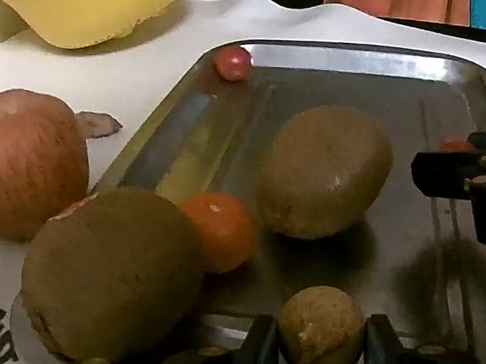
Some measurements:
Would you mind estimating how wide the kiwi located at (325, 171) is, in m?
0.048 metres.
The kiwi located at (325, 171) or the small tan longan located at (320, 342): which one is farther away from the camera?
The kiwi.
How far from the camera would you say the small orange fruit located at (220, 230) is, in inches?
7.6 inches.
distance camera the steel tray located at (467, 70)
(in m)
0.363 metres.
